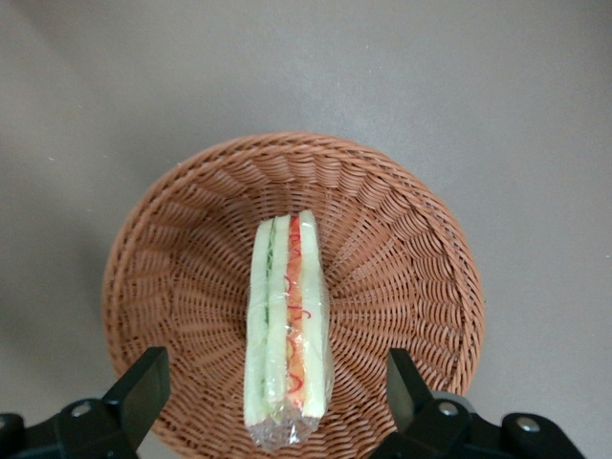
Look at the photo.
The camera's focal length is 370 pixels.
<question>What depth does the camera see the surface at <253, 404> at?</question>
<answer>21.4 centimeters, roughly.</answer>
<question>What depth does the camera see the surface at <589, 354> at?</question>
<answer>34.0 centimeters, roughly.</answer>
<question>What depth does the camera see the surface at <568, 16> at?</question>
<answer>29.3 centimeters, roughly.</answer>
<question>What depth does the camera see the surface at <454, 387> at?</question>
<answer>28.4 centimeters, roughly.</answer>
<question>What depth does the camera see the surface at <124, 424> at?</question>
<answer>11.2 centimeters, roughly.</answer>
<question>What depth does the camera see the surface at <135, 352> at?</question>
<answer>30.2 centimeters, roughly.</answer>
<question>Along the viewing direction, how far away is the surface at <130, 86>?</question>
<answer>Around 30.8 centimeters.</answer>
